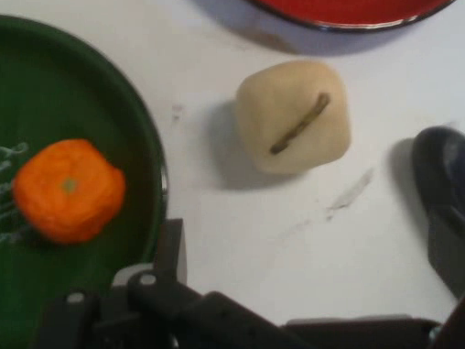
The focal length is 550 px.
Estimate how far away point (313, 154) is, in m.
0.314
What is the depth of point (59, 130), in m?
0.364
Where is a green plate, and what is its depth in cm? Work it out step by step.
Location: (3, 86)
Opposite edges: (37, 23), (37, 321)
Span in pixels = 321 - 23 = 298 px
Real span: about 18.4 cm
Distance from the camera = focal length * real span / span in pixels = 550 * 18.4 / 298 = 34.0 cm
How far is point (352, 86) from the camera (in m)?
0.398
